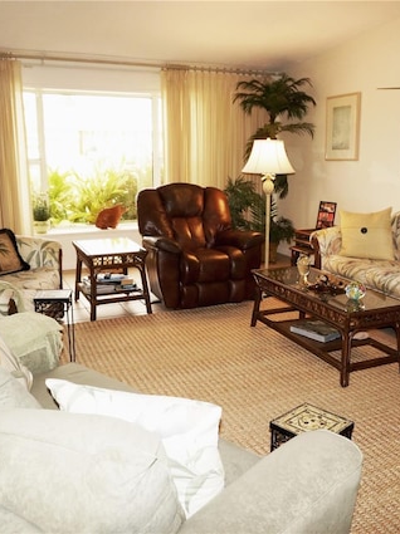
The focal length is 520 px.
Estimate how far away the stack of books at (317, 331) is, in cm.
351.6
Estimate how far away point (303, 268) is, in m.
3.764
